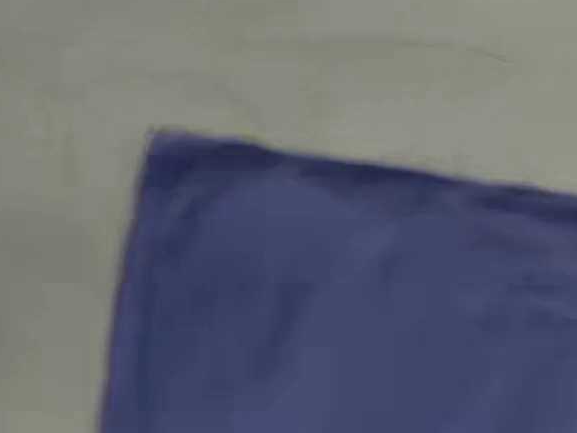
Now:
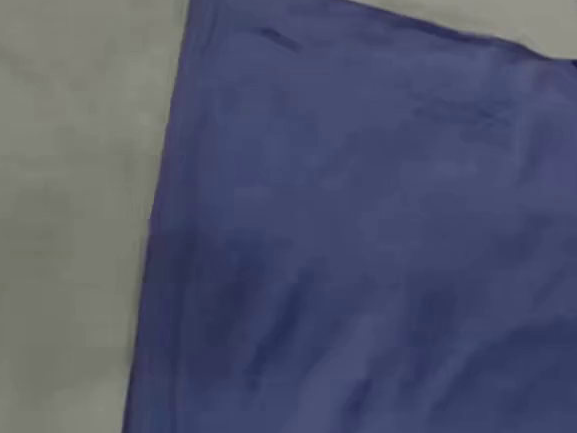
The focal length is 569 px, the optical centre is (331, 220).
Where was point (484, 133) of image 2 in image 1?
[489, 377]
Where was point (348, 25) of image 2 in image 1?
[274, 243]
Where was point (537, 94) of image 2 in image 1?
[556, 269]
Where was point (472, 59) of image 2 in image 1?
[462, 242]
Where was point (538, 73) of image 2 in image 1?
[554, 229]
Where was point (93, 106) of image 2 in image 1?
out of view
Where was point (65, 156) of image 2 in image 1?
out of view
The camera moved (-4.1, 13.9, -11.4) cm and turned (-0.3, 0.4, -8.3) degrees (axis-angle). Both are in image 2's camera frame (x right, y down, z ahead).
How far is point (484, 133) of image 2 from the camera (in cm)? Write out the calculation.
Same point in image 1: (489, 377)
Lens distortion: too large to triangulate
Depth by eye ≈ 36.7 cm
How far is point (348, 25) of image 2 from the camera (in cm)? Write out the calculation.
Same point in image 1: (274, 243)
Lens distortion: too large to triangulate
Depth by eye ≈ 37.6 cm
